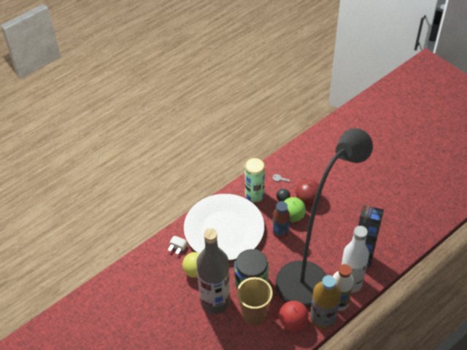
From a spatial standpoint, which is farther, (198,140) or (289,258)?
(198,140)

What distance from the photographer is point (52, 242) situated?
9.564ft

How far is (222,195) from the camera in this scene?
2.088 meters

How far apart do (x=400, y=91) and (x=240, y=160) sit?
96.0 centimetres

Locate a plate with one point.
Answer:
(228, 222)

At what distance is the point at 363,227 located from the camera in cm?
175.9

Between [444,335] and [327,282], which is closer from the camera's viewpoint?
[327,282]

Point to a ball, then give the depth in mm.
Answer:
(282, 195), 2064 mm

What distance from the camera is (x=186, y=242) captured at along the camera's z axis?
1.994 metres

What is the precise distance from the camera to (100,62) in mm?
3540

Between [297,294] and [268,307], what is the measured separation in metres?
0.078

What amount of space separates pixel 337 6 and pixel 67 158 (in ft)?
5.089

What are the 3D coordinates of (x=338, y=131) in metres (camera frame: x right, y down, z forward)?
(0.314, -0.129, 2.253)

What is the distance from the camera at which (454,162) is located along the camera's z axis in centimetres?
217.2

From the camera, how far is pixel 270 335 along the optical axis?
184.5 cm

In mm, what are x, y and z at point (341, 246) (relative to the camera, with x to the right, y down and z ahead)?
(284, 188, 2001)

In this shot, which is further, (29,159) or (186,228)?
(29,159)

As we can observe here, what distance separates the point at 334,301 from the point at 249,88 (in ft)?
5.908

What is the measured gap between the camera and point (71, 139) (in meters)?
3.243
